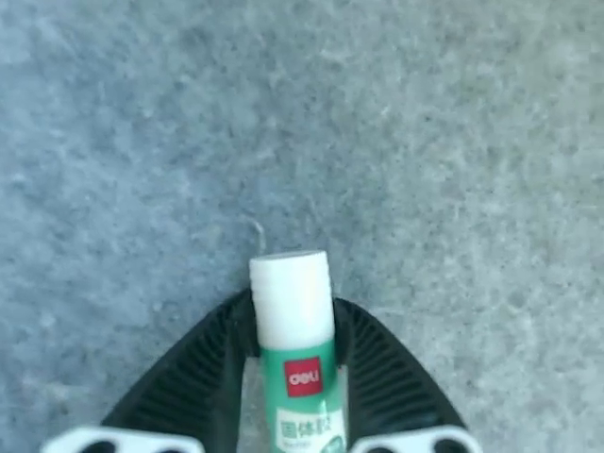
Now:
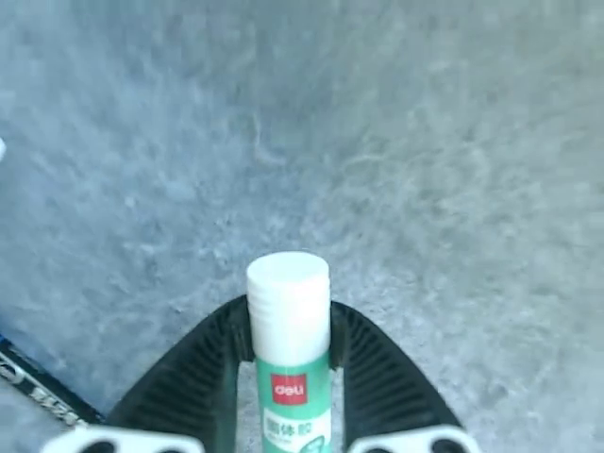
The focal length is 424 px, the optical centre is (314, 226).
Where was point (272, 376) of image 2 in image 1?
moved
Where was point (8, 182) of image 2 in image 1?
out of view
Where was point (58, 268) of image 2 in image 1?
out of view
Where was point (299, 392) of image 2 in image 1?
moved
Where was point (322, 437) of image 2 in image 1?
moved
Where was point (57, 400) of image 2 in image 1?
out of view
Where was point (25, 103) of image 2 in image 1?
out of view
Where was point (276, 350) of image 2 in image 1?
moved
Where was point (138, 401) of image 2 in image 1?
on the gripper
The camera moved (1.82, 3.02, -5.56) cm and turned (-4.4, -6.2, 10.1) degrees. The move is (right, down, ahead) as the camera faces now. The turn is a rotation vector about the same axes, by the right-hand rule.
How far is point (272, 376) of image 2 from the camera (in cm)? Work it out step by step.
Same point in image 1: it moved, so can't triangulate
Depth ≈ 11.6 cm
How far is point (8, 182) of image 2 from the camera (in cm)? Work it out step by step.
Same point in image 1: out of view, so can't triangulate
Depth ≈ 15.8 cm
